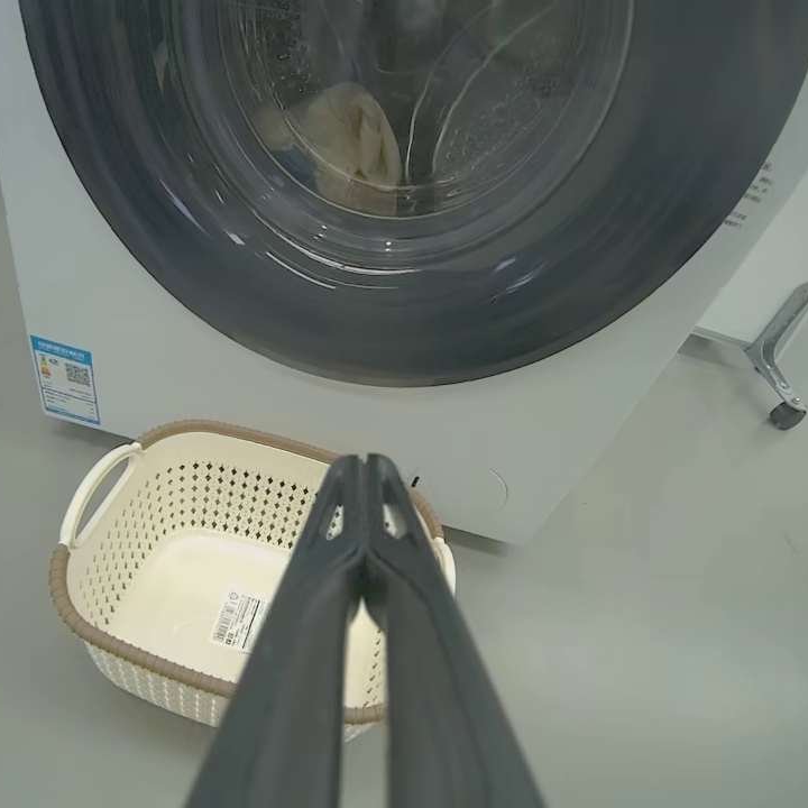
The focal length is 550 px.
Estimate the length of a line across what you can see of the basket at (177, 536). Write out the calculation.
Physical size ≈ 22.7 cm
Edges: (115, 683), (226, 424)
Size in pixels = √((226 - 115)² + (683 - 424)²) = 282 px
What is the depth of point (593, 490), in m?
0.787
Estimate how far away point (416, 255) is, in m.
0.448
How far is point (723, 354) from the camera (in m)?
1.242
